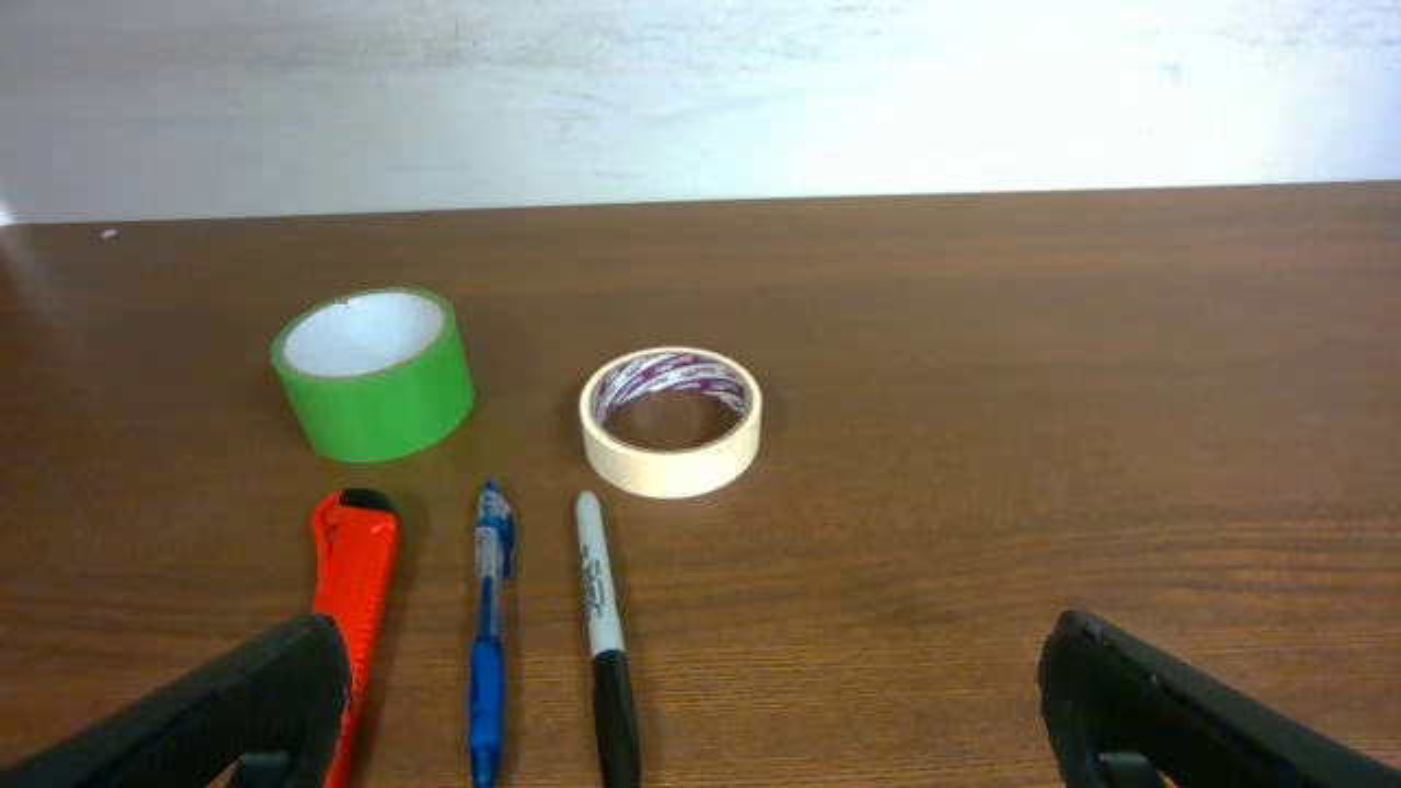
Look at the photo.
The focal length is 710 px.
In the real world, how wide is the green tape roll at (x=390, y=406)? 81 mm
